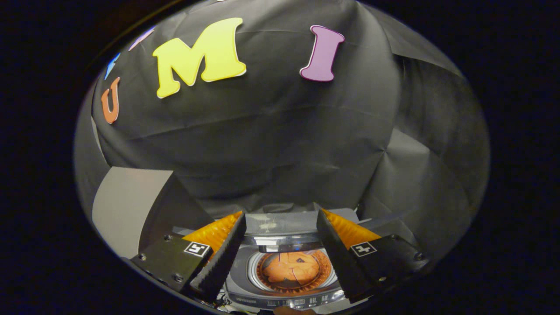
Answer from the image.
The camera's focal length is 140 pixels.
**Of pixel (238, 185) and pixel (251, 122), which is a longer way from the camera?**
Pixel (238, 185).

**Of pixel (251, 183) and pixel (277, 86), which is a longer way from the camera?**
Pixel (251, 183).

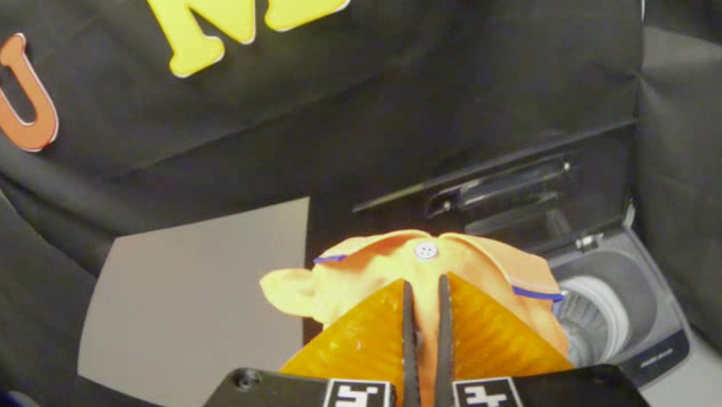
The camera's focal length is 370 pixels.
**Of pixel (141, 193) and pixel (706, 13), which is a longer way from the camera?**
Pixel (141, 193).

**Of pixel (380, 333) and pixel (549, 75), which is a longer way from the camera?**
Pixel (549, 75).

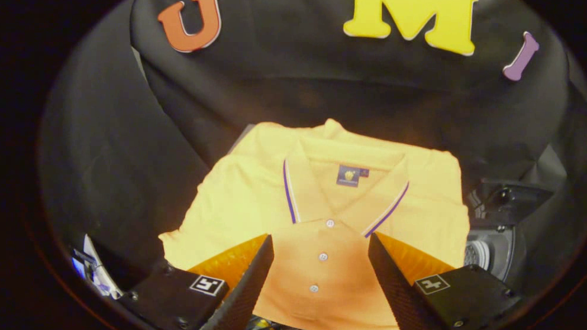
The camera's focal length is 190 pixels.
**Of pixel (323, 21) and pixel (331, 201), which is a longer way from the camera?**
Pixel (323, 21).

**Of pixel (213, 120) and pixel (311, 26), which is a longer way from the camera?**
Pixel (213, 120).

